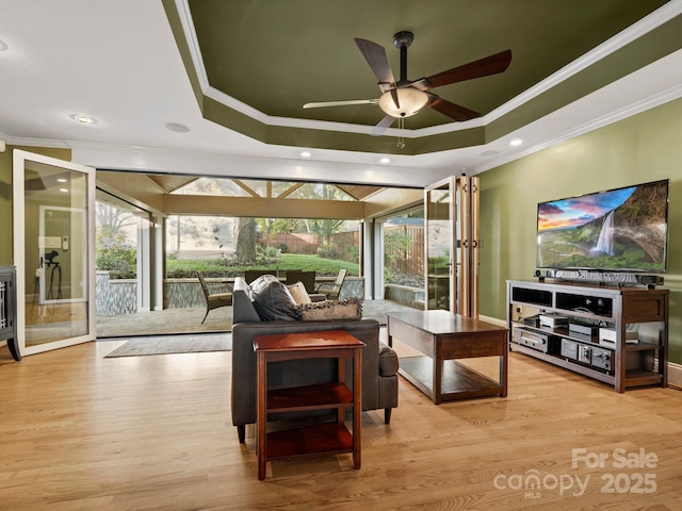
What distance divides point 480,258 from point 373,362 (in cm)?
388

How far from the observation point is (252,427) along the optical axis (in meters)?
2.32

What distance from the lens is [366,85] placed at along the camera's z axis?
140 inches

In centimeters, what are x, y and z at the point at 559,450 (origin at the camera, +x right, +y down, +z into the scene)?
(121, 108, 200)

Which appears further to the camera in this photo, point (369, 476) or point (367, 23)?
point (367, 23)

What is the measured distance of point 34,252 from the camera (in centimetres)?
420

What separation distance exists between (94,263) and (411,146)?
14.4 feet

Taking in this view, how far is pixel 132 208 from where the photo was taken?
7195 mm

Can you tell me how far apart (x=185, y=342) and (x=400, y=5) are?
4140 millimetres

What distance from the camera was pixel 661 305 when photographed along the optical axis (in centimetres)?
294

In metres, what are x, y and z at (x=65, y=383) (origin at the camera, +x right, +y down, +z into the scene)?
(-2.33, 1.08, 3.06)

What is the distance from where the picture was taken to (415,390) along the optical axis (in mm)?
2934

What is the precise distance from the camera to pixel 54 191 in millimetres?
4371

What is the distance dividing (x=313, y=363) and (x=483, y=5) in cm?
259

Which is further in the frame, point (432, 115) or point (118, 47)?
point (432, 115)

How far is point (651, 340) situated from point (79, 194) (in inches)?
247

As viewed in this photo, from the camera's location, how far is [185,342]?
4.49 m

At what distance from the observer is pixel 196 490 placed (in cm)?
167

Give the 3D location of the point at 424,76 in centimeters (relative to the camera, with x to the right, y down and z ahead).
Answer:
(79, -170, 344)

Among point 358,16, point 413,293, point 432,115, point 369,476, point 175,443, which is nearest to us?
point 369,476

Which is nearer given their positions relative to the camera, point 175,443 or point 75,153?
point 175,443

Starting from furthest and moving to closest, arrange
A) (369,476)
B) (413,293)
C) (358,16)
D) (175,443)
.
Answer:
(413,293)
(358,16)
(175,443)
(369,476)

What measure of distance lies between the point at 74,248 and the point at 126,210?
3.20 m
